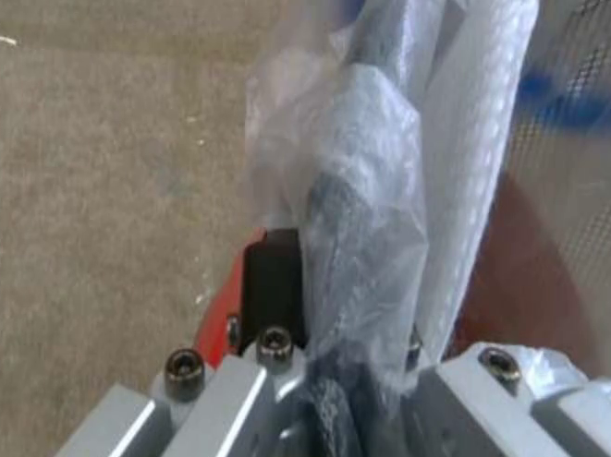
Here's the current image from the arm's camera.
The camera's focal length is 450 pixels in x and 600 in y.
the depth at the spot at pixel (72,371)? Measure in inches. 16.6
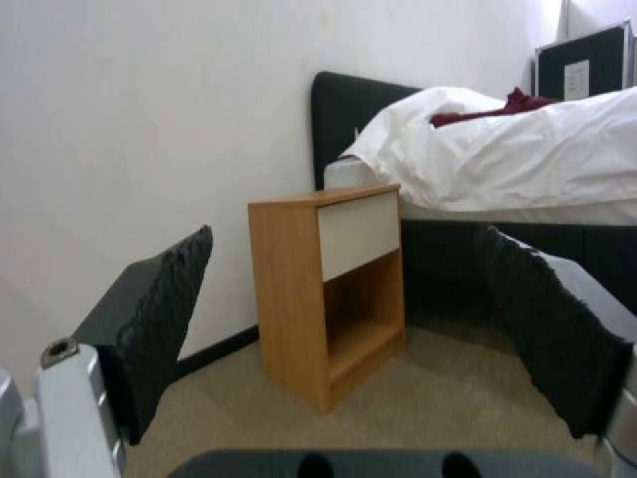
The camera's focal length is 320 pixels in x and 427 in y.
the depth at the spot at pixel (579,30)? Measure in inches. 158.1
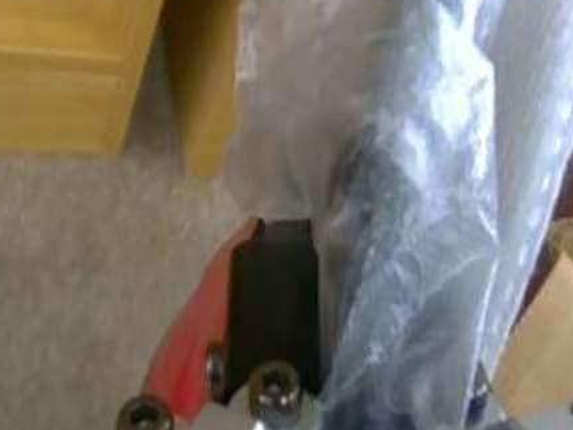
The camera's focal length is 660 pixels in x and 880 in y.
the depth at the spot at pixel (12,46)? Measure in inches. 16.9
